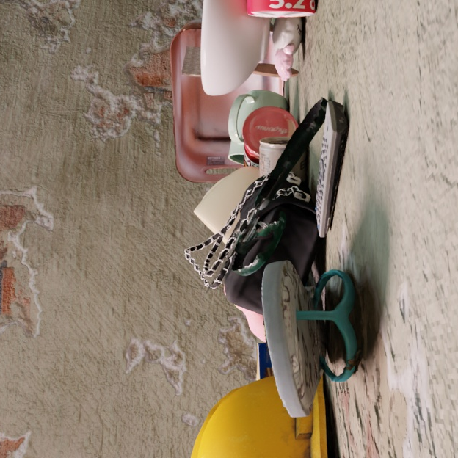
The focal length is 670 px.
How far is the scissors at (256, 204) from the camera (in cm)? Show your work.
Edge pixels: (327, 102), (188, 260)
True size across the view ≈ 16.5 cm
Apparent size = √((327 - 188)² + (260 - 102)²) = 210 px
Distance from the camera = focal length · true size / apparent size = 670 · 16.5 / 210 = 52.6 cm
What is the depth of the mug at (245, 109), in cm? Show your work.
Edge pixels: (280, 94), (228, 158)
True size across the view ≈ 12.0 cm
Apparent size = √((280 - 228)² + (158 - 94)²) = 82 px
Distance from the camera = focal length · true size / apparent size = 670 · 12.0 / 82 = 98.0 cm
